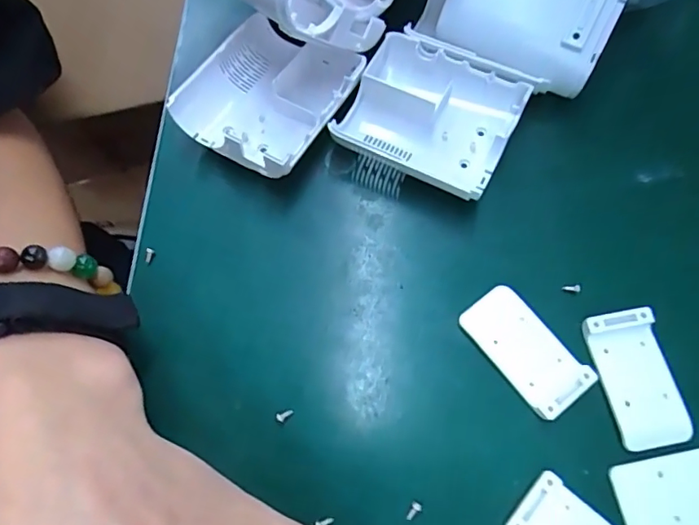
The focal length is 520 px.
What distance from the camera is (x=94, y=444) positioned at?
0.165 meters

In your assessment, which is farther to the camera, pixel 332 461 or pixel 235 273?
pixel 235 273

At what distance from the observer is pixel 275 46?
288 mm

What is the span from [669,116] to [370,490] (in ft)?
0.767

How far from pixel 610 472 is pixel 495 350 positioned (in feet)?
0.209

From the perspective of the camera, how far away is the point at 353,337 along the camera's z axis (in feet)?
0.765

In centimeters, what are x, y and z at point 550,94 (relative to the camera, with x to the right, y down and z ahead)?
(10.4, -8.7, 27.1)

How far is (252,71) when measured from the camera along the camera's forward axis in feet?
0.926

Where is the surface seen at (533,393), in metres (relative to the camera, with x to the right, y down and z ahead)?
(0.077, 0.055, 0.220)

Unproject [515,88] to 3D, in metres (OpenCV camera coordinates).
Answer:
(0.082, -0.086, 0.259)

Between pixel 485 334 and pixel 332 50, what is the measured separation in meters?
0.152

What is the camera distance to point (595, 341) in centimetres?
22.5

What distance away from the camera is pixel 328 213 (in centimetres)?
25.8

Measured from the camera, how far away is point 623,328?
0.226 m

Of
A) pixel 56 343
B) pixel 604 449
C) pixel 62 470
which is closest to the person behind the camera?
pixel 62 470

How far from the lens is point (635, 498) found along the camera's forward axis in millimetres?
204

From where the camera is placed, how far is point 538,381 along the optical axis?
0.220 metres

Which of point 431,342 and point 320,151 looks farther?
point 320,151

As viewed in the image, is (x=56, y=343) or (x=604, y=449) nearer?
(x=56, y=343)

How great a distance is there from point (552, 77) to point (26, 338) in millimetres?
254

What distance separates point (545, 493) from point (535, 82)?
0.608 feet

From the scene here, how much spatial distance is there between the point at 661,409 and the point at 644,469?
0.085 feet

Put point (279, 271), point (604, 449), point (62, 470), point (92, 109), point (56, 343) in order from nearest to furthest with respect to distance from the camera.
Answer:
point (62, 470) → point (56, 343) → point (604, 449) → point (279, 271) → point (92, 109)
